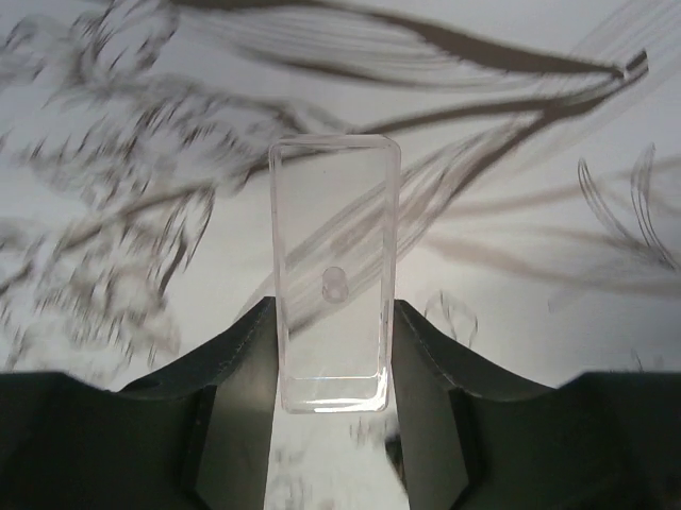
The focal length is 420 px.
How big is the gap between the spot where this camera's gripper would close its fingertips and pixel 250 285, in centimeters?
6.2

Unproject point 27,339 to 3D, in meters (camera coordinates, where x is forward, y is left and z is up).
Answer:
(0.208, 0.158, -0.042)

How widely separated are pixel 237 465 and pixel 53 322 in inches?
6.71

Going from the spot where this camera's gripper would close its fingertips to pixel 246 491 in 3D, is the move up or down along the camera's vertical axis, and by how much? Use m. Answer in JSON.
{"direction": "down", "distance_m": 0.035}

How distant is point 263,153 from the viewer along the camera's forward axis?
0.177 m

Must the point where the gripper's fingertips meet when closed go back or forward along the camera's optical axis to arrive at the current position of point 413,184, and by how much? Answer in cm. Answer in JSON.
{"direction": "forward", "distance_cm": 3.3}

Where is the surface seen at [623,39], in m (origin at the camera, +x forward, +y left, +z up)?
(0.164, -0.112, 0.086)

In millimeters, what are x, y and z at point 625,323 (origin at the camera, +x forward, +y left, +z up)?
(210, -145, -34)

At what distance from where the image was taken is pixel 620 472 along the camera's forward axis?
0.033 meters

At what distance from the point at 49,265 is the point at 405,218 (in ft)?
0.550

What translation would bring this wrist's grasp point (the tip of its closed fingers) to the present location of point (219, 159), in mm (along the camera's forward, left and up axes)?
(28, 46, 59)

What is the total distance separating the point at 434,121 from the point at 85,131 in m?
0.146

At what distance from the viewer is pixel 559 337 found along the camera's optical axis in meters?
0.213

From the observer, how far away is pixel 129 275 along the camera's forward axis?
197 millimetres

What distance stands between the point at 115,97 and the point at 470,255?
0.168 m

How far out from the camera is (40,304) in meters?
0.201

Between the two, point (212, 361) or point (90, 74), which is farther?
point (90, 74)

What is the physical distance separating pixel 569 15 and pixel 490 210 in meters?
0.081

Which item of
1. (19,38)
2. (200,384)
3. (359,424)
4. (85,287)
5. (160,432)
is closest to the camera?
(160,432)

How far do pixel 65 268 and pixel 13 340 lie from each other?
0.053m

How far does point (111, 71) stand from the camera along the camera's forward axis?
6.48 inches

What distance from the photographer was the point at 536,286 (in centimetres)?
20.2

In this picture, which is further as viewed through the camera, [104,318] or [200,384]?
[104,318]

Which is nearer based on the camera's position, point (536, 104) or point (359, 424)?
point (536, 104)

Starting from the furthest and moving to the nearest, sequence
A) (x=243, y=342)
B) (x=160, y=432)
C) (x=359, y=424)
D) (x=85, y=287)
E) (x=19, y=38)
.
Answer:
(x=359, y=424), (x=85, y=287), (x=19, y=38), (x=243, y=342), (x=160, y=432)

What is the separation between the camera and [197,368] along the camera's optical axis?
0.083 metres

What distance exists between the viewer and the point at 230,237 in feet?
0.625
